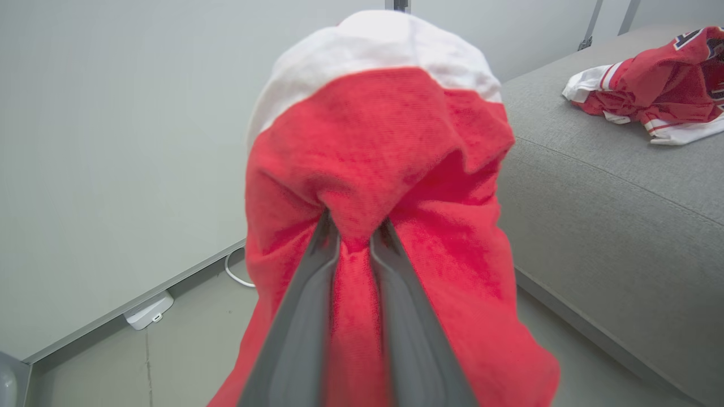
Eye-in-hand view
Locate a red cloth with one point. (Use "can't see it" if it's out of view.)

(384, 141)

